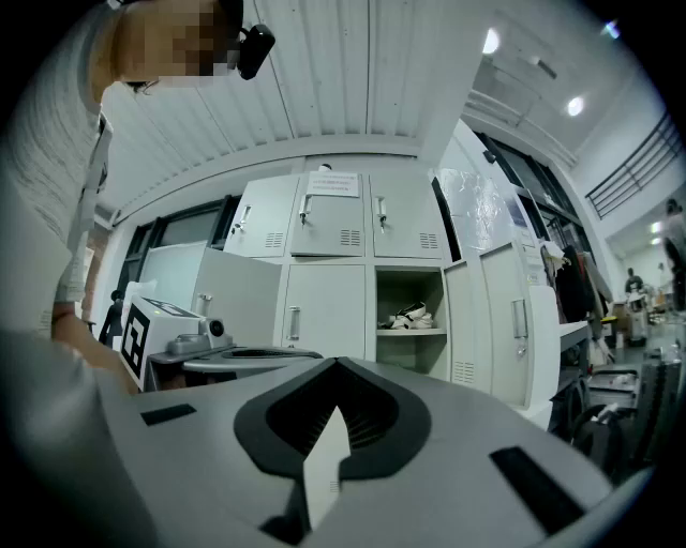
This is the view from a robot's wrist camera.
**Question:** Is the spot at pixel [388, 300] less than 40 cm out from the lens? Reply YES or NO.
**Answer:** NO

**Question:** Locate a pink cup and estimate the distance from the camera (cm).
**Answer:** The camera can't see the pink cup from here.

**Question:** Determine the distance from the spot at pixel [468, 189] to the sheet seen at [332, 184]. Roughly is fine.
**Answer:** 65 cm

